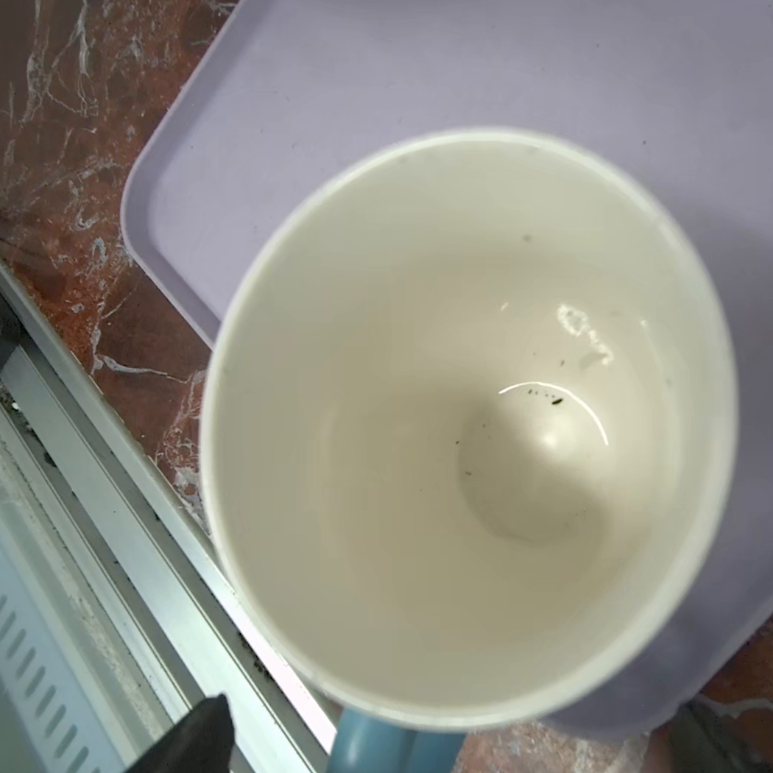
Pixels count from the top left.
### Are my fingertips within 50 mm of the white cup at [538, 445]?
No

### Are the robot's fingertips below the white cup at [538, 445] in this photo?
Yes

